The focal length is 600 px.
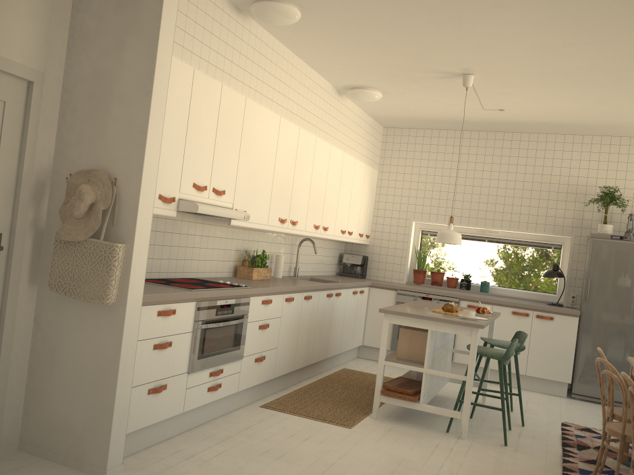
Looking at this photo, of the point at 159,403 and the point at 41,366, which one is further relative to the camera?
the point at 159,403

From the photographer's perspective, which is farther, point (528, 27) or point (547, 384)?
point (547, 384)

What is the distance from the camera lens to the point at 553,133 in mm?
6974

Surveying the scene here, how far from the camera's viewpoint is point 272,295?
4.69 meters

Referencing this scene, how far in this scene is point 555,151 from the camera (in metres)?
6.96

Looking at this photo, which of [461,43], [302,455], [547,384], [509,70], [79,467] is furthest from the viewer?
[547,384]

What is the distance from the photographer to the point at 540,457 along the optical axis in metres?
4.23

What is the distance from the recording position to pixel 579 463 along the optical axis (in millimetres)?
4110

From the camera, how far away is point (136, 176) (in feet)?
9.96

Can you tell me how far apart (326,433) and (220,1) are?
305cm

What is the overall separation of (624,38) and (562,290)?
3.66 metres

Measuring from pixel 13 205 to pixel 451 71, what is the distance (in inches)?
142

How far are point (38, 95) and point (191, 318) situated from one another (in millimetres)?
1524

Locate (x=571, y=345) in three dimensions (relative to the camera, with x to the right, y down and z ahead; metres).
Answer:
(2.66, 1.14, 6.28)

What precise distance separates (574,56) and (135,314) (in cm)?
358

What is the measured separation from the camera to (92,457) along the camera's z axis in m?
3.05

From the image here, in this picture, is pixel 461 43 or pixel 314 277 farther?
pixel 314 277

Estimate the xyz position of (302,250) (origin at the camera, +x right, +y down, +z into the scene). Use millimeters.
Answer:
(-160, 141, 6563)

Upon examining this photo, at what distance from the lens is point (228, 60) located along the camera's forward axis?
4180 mm

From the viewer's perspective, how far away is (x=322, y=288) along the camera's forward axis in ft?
18.4

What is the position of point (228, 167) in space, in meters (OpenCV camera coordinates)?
(-0.64, -0.51, 4.32)

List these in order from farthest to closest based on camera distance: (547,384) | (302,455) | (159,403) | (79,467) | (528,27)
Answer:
(547,384) → (528,27) → (302,455) → (159,403) → (79,467)

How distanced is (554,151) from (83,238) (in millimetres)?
5650
